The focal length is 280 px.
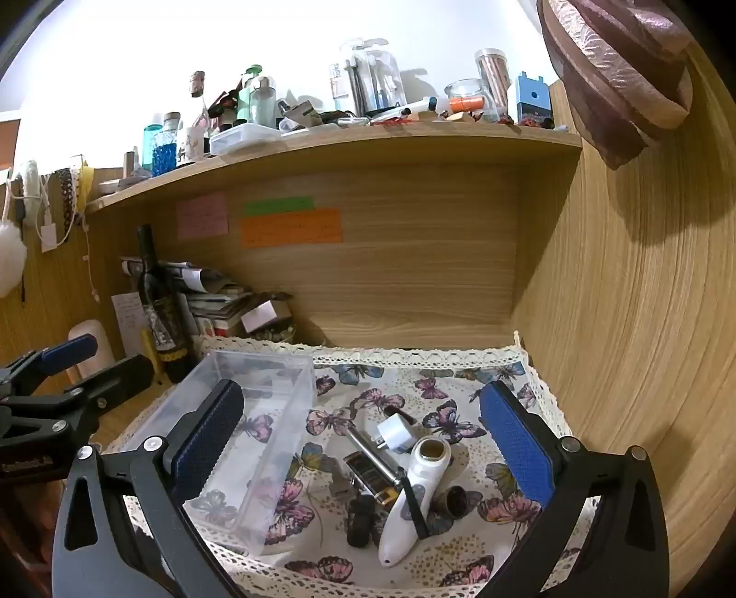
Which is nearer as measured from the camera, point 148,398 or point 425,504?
point 425,504

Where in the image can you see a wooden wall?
(644, 322)

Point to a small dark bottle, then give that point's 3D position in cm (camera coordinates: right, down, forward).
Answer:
(360, 522), at (0.0, 19.9, 20.5)

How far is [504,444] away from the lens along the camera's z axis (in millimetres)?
83

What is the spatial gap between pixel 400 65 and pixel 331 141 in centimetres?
32.1

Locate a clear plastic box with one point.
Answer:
[258,414]

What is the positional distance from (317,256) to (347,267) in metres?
0.060

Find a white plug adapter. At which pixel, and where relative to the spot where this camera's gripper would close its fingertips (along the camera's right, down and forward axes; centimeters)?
(396,433), offset (3.8, 10.2, 15.7)

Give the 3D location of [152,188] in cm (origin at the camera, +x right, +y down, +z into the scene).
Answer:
(-28.5, -15.9, 28.6)

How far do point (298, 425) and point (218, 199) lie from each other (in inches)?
17.88

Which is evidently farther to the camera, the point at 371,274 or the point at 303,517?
the point at 371,274

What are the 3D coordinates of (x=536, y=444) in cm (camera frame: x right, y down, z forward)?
(5.2, 4.1, 6.5)

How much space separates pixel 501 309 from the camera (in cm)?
48.5

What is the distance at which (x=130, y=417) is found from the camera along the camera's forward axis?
12.94 inches

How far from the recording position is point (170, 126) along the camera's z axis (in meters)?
0.297

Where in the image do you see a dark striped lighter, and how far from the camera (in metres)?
(368, 474), 0.259 metres

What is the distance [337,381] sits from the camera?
0.431 metres

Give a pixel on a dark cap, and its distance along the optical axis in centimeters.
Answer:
[455, 501], 21.1 centimeters

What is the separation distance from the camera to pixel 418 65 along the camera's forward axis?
369 mm

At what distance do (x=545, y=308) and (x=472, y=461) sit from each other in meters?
0.226

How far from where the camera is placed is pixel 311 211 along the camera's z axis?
1.579 ft

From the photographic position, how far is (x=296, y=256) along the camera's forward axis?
51.6 centimetres

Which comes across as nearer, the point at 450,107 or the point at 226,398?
the point at 226,398
